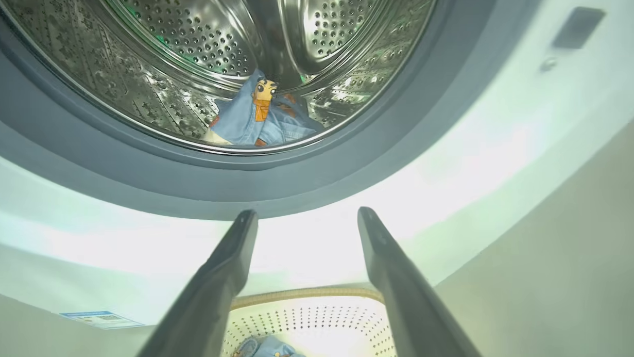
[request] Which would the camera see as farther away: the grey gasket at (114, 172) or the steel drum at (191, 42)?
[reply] steel drum
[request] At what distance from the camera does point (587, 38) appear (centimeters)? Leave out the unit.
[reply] 13.1
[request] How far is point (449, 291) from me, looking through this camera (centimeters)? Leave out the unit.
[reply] 43.9
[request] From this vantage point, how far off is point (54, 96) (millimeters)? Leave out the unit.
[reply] 172
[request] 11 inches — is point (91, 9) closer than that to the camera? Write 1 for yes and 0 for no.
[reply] 0
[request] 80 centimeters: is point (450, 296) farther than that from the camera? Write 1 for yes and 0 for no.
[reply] 0
